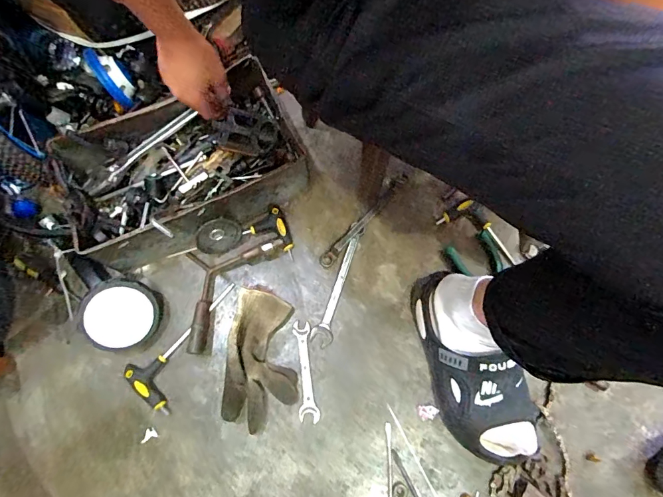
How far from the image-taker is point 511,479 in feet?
1.84

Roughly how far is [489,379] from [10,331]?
71.7 centimetres

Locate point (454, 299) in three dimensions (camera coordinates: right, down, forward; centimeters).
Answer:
(16.7, 6.9, 54.8)

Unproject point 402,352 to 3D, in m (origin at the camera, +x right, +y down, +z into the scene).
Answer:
(0.111, 0.161, 0.621)

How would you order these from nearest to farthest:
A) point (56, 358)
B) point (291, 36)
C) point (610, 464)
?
point (291, 36)
point (610, 464)
point (56, 358)

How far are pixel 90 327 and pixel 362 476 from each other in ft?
1.46

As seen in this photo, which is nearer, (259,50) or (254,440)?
(259,50)

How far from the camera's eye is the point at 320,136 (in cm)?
75.2

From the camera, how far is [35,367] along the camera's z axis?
2.053 ft

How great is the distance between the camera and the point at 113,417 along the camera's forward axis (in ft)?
1.97

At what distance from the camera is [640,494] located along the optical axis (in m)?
0.55

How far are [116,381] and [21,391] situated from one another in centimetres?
14.5

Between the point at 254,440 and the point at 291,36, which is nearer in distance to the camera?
the point at 291,36

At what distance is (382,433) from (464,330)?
0.20m

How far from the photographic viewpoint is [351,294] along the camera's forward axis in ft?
2.13

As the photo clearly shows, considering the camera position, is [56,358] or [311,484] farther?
[56,358]

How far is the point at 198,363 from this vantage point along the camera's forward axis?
620 millimetres

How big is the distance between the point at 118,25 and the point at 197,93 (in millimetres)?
277

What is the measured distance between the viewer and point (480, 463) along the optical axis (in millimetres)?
575

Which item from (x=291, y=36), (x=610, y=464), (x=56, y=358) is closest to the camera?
(x=291, y=36)

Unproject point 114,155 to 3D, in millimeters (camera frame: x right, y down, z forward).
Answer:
(-359, -154, 665)

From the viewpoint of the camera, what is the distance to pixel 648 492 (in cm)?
55.4

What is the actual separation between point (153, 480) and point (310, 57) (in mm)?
594
